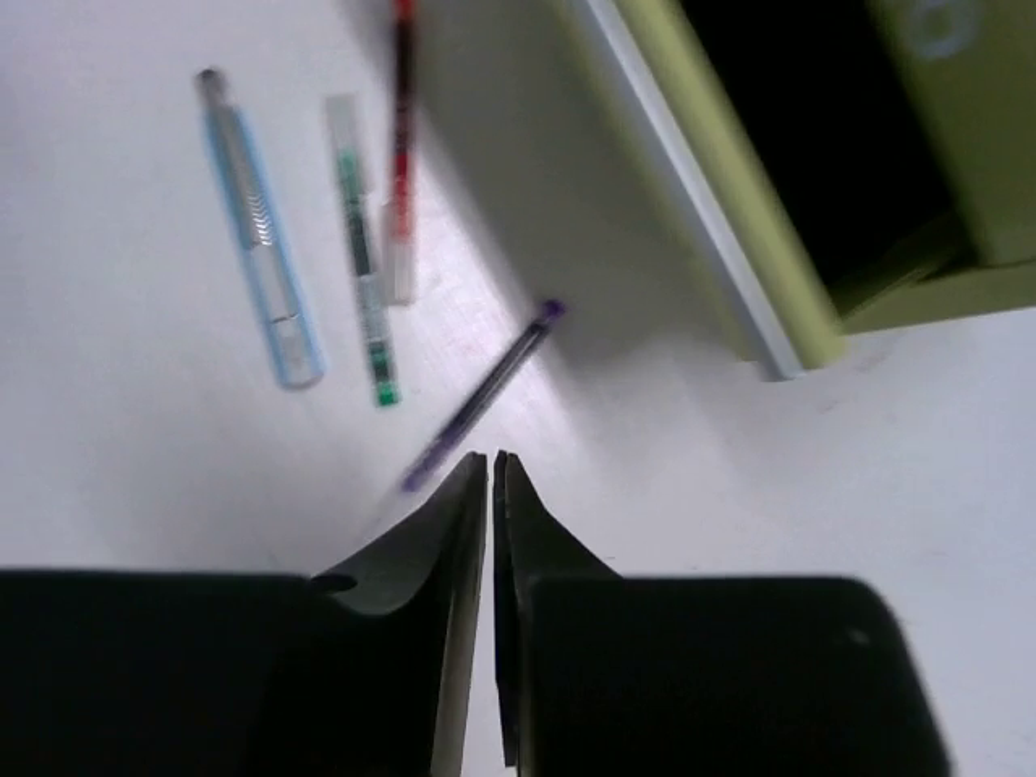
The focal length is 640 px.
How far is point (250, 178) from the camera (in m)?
0.278
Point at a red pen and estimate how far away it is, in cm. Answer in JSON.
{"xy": [400, 222], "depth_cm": 29.0}
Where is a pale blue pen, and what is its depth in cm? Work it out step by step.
Location: (264, 254)
Edge pixels: (204, 72), (305, 386)
Span in pixels = √((305 − 204)² + (386 − 72)²) = 330 px
Real span ≈ 14.4 cm
Depth = focal length × real span / span in pixels = 640 × 14.4 / 330 = 27.9 cm
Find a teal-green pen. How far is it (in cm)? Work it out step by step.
Location: (340, 106)
Edge pixels: (339, 95), (386, 406)
Span in pixels = √((386 − 339)² + (406 − 95)²) = 315 px
Real span ≈ 14.3 cm
Depth = focal length × real span / span in pixels = 640 × 14.3 / 315 = 29.1 cm
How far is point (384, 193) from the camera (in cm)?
29.1
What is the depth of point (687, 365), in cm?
32.1
